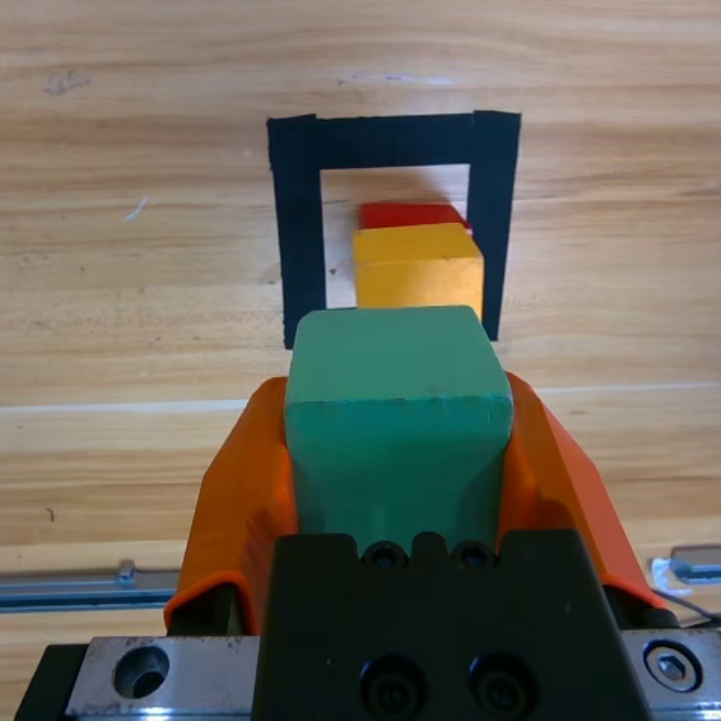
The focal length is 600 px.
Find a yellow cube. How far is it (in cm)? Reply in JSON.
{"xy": [429, 265], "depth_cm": 18.6}
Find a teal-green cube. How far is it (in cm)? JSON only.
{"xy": [399, 394], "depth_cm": 11.1}
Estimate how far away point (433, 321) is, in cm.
13.1
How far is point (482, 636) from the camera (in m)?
0.07
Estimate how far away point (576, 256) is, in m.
0.27
